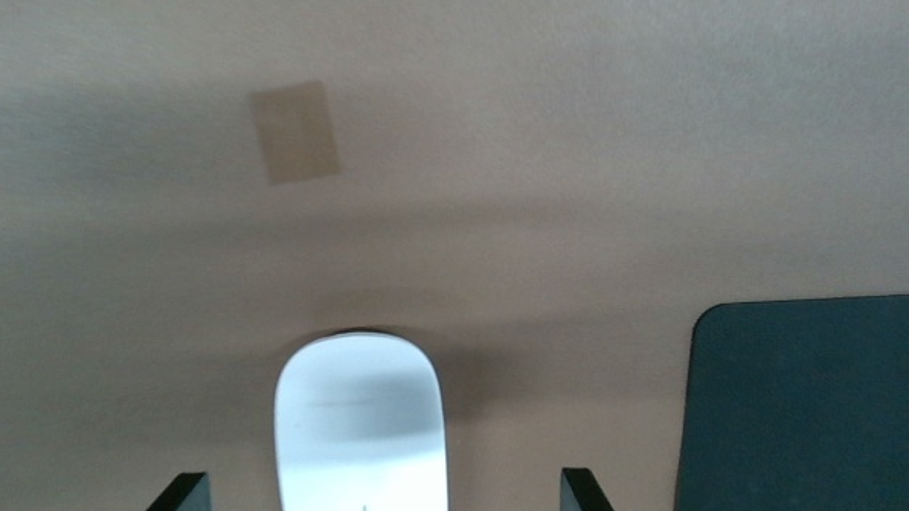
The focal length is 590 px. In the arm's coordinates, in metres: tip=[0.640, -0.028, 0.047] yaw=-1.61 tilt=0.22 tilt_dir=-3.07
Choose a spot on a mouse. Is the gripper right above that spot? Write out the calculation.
Mouse: at (362, 458)
Going straight down, the gripper lands at: (392, 400)
Error right in the picture: about -0.011 m
Error up in the picture: about -0.020 m
Picture right, in the arm's axes = (cos(yaw), sin(yaw)) = (cos(-1.61), sin(-1.61)) = (-0.039, -0.999)
Picture up, in the arm's axes = (-sin(yaw), cos(yaw)) = (0.999, -0.039)
Move = error right * picture right + error up * picture up = -0.011 * (-0.039, -0.999) + (-0.020) * (0.999, -0.039) = (-0.020, 0.012) m
Goal = tip + move = (0.640, -0.028) + (-0.020, 0.012) = (0.620, -0.016) m
Distance to move = sqrt((-0.020)^2 + 0.012^2) = 0.023 m
Lined up (within 0.02 m)? 0.023 >= 0.02, so no
